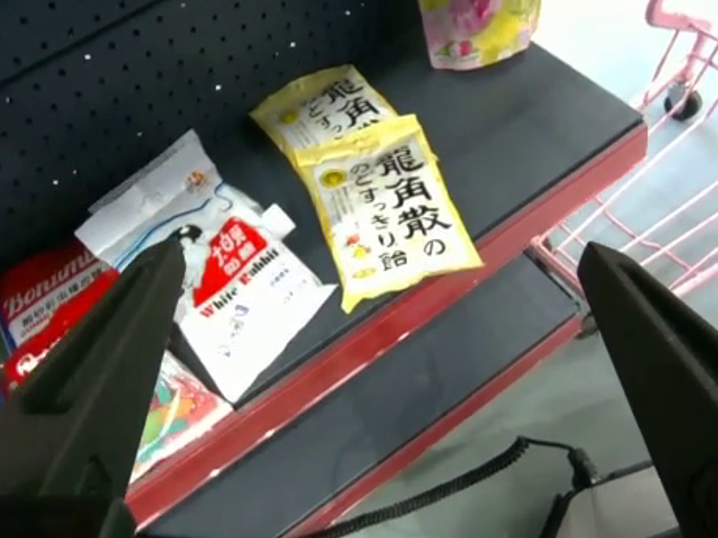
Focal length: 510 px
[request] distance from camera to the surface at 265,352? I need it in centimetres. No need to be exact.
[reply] 45
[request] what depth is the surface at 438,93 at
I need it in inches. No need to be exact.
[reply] 23
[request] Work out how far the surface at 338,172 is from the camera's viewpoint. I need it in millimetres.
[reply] 526
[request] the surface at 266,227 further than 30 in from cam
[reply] no
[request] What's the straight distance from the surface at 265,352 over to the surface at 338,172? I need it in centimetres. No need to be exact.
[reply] 20
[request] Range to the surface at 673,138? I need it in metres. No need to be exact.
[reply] 1.14
